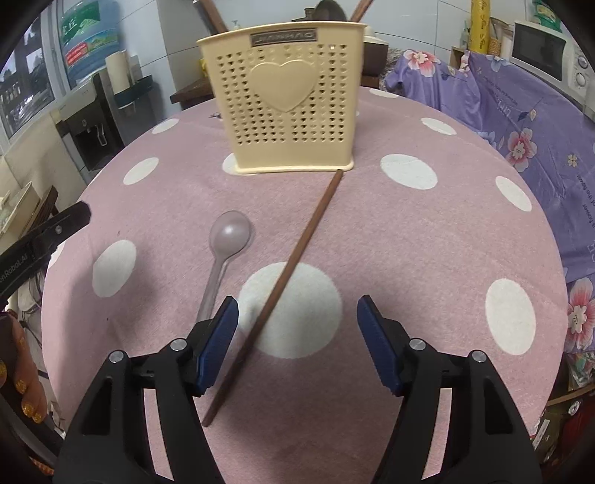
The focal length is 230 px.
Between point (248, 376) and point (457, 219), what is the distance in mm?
221

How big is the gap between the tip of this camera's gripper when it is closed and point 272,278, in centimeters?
3.8

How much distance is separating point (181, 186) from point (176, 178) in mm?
28

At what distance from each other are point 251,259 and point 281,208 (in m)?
0.057

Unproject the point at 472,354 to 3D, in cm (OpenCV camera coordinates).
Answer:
(6.8, 4.4, 6.1)

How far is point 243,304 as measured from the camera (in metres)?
0.149

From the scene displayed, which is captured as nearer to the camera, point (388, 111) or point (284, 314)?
point (284, 314)

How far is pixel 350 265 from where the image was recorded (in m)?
0.162

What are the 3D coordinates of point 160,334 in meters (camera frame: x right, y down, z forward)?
(-0.100, 0.068, 0.135)

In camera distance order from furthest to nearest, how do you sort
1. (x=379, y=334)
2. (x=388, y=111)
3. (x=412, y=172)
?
(x=388, y=111), (x=412, y=172), (x=379, y=334)

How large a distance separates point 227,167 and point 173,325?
18.8 cm

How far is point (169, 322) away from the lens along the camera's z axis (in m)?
0.141

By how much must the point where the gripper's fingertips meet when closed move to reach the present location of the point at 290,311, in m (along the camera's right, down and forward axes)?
(-0.005, 0.009, 0.015)

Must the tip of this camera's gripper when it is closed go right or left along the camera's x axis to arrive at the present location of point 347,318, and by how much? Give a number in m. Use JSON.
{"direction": "right", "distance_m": 0.031}

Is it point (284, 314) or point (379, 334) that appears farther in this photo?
point (284, 314)

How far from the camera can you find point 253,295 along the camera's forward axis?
0.502 feet

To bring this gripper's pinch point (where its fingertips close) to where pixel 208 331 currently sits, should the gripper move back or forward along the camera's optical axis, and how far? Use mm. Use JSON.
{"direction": "back", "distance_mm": 45}

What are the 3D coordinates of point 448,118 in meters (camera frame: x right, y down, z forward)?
(0.314, -0.253, 0.349)

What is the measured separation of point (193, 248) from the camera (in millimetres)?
183

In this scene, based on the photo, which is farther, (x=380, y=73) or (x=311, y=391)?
(x=380, y=73)

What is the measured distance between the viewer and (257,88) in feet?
0.536

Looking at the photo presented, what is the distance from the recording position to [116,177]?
0.961 ft

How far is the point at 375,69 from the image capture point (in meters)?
0.559

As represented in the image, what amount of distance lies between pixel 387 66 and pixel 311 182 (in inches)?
28.23

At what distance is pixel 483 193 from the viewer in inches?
8.02

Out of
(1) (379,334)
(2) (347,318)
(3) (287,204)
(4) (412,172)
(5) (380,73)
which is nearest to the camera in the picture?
(1) (379,334)

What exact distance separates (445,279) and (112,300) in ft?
0.928
